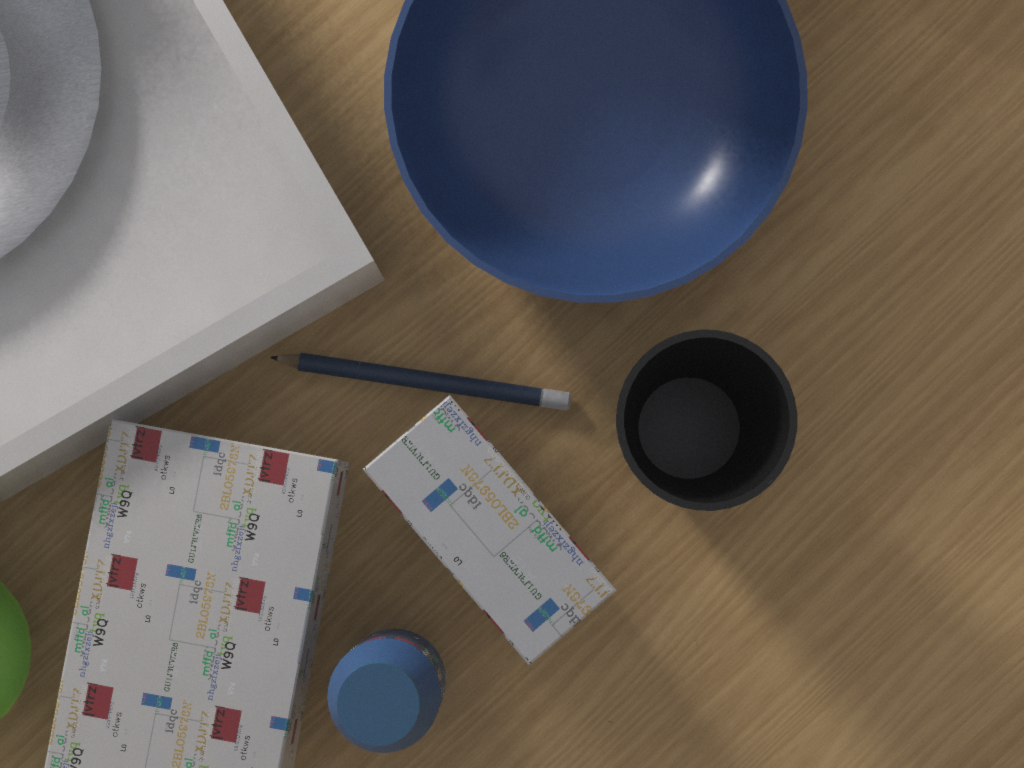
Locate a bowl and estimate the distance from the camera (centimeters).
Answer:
[595, 134], 93.1 centimeters

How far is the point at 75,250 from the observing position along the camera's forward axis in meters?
0.930

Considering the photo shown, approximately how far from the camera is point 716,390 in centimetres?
92.5

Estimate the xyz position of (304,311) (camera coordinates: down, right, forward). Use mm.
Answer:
(-29, -83, 886)

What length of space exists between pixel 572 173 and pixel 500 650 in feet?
0.660

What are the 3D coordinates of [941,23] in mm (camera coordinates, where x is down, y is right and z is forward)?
(-152, 181, 938)

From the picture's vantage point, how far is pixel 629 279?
902 millimetres

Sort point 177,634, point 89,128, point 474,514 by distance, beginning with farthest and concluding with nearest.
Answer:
point 89,128, point 177,634, point 474,514

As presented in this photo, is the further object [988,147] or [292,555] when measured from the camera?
[988,147]

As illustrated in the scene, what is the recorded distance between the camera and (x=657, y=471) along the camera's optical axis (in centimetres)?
90.4

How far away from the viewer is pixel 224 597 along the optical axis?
0.861m

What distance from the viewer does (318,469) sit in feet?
2.833

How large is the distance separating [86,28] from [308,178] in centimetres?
13.3

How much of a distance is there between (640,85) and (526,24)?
5.4 centimetres

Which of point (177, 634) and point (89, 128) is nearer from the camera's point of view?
point (177, 634)

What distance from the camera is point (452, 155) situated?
36.20 inches

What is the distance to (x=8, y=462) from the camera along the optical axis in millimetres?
853

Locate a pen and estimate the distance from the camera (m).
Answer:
(427, 380), 0.922 m

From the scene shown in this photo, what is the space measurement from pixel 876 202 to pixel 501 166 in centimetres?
15.8
